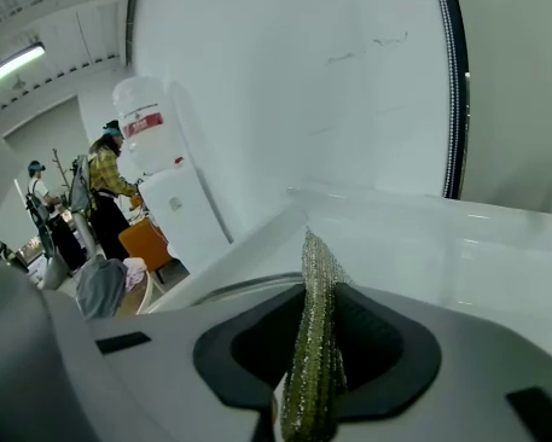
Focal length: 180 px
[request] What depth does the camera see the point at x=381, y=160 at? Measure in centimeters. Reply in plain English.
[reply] Relative to the camera, the point at x=381, y=160 sits at a depth of 21.3 centimeters.
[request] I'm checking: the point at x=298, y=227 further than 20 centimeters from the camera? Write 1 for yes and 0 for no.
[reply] 1
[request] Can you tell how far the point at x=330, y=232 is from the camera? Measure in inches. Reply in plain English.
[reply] The camera sees the point at x=330, y=232 at a depth of 11.1 inches.
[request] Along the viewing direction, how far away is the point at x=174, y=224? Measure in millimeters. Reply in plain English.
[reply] From the viewpoint of this photo, the point at x=174, y=224 is 915 millimeters away.
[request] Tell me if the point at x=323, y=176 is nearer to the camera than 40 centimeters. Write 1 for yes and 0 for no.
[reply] 1
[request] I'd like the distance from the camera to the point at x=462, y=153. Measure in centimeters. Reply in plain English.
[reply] Along the camera's viewing axis, the point at x=462, y=153 is 20.0 centimeters out.
